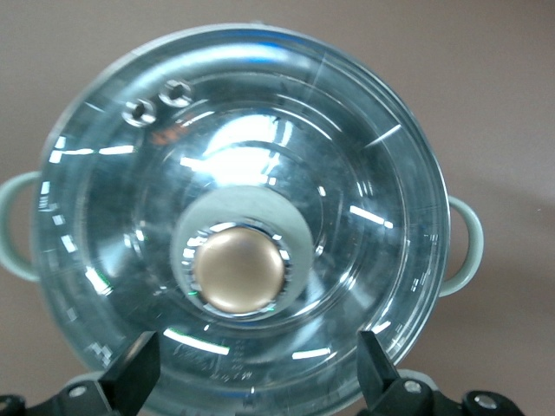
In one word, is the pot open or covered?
Covered
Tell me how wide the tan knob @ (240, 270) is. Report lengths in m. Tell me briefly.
Measured across, the tan knob @ (240, 270) comes to 0.037 metres.
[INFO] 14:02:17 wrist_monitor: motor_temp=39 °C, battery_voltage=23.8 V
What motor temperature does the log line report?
The log line reports a motor temperature of 39 °C.
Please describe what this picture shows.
A pot with two pale green handles, covered by a transparent lid with a round beige knob, is seen from above on a brownish surface, with two black gripper fingers at the lower edge.
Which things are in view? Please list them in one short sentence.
A pot with two handles, a clear lid with a knob, a plain surface and two black gripper fingers are in view.
